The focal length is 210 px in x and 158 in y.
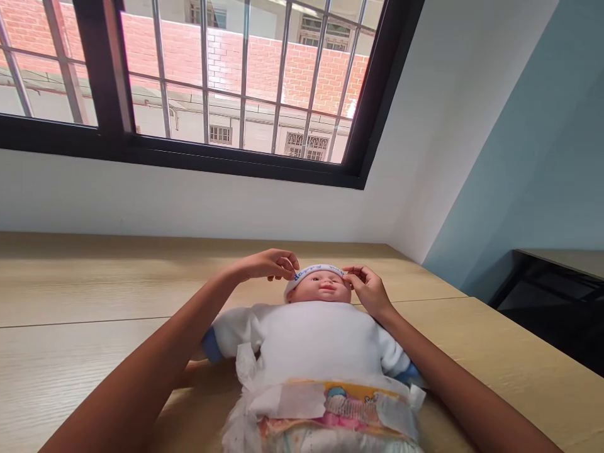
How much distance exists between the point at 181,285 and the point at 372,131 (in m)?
0.782

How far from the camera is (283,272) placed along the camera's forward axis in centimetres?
34.6

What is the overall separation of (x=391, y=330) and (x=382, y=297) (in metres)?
0.058

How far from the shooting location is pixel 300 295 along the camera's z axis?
1.083 ft

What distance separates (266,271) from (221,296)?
2.84 inches

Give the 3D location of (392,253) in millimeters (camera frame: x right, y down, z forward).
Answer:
(335, 133, 742)

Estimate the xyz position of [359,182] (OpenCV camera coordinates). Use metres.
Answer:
(0.208, -0.211, 0.728)

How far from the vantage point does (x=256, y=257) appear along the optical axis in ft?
1.046

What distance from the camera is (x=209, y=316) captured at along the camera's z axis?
271 mm

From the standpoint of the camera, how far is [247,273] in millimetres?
301

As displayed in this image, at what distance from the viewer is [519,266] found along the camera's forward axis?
1.065 m

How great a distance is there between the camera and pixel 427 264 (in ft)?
2.260

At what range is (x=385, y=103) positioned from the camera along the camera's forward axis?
0.609 metres

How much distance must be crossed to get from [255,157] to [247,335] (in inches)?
23.65

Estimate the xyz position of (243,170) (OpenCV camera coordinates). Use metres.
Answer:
(-0.184, -0.239, 0.667)

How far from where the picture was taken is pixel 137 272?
0.513 metres
